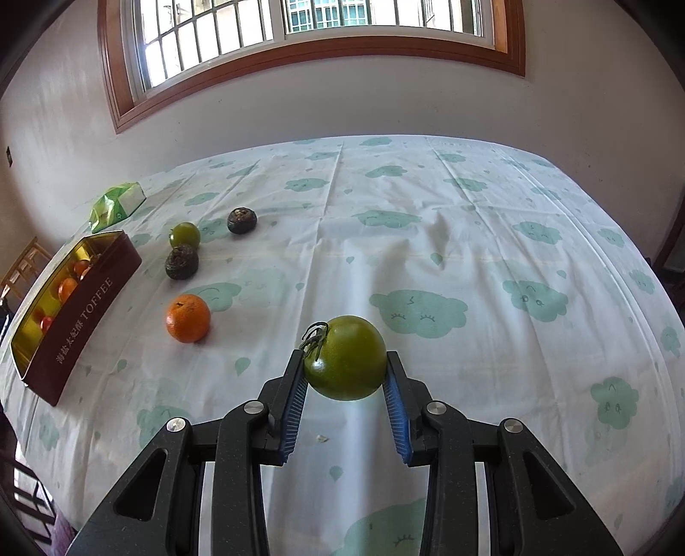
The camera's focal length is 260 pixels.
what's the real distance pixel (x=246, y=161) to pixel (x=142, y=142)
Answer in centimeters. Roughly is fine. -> I'd say 73cm.
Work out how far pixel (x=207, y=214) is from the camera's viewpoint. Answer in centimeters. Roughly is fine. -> Around 32cm.
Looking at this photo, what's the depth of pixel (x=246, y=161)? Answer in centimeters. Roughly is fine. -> Close to 49cm.
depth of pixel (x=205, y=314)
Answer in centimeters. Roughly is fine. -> The depth is 18cm.
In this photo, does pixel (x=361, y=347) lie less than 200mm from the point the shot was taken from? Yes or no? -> yes
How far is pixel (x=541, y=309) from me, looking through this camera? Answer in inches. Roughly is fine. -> Somewhere near 7in.
